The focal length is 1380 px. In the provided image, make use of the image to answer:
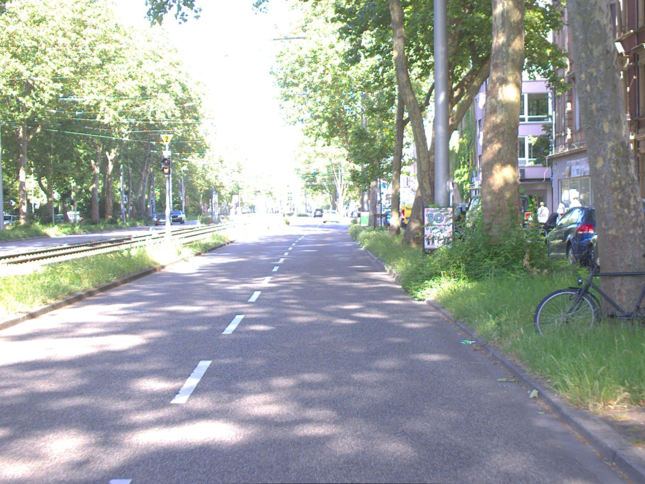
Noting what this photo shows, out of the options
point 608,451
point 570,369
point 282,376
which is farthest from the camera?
point 282,376

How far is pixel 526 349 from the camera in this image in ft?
43.6

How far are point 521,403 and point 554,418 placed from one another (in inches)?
27.5

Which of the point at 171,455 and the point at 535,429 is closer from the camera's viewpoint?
the point at 171,455

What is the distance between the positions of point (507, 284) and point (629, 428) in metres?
11.4

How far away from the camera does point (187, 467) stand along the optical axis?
8.30 metres

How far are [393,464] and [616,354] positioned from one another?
13.6 ft

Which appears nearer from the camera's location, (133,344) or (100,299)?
(133,344)

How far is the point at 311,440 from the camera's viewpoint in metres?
9.22

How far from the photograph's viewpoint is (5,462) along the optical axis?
849cm

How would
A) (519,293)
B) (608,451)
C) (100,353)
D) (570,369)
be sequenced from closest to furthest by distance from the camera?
(608,451) < (570,369) < (100,353) < (519,293)

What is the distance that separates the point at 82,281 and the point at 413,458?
17589 millimetres

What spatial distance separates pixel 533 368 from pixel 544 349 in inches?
11.6

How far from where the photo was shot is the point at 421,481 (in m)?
7.84

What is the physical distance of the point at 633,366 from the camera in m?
10.7

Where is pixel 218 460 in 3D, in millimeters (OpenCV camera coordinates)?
(-638, 1330, 8479)

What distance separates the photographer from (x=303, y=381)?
12.3m

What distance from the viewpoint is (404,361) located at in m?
14.1

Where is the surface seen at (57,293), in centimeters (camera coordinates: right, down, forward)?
(-407, 79, 2125)

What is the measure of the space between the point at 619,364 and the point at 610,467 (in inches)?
124

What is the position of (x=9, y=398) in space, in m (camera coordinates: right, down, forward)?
(-2.56, 1.27, 11.31)

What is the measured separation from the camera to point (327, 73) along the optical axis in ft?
254

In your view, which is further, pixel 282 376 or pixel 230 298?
pixel 230 298
